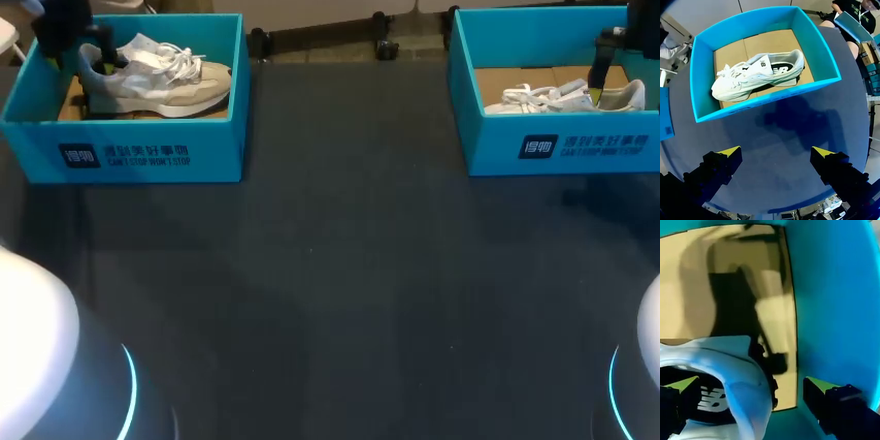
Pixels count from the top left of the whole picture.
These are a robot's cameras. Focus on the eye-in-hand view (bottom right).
Based on this photo, what's the distance between the point at [794, 375] and the dark insole at [710, 399] in metres? Digits only.
0.121
The dark insole at [710, 399]: more than 0.3 m from the lens or not? Write 1 for yes and 0 for no.
0
What's the camera depth reading for the point at [794, 375] in metres? Digits only.
0.202
